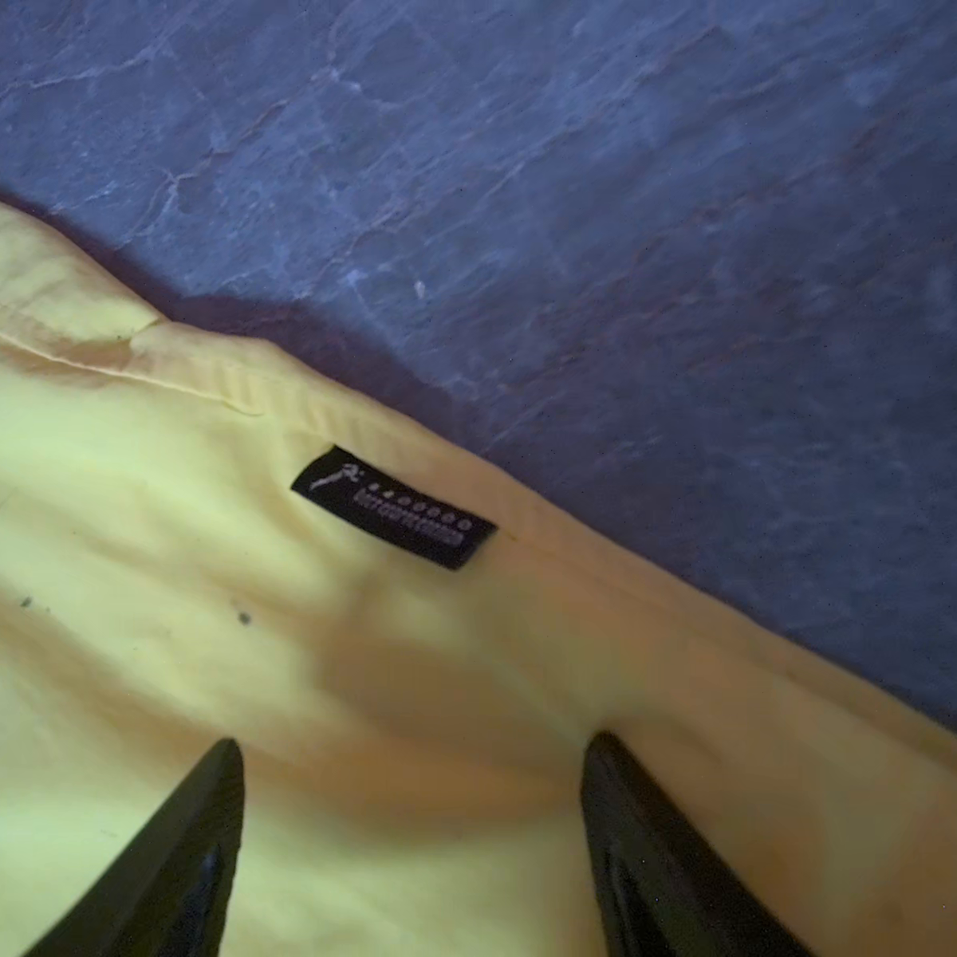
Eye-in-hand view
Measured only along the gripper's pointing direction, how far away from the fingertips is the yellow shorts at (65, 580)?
4 centimetres
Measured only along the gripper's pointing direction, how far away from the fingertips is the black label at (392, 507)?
3 centimetres
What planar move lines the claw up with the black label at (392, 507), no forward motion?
left by 0 centimetres, then up by 3 centimetres
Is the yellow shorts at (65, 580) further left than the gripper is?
yes
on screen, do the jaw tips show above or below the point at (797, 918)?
above
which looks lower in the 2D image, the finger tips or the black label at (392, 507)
the finger tips
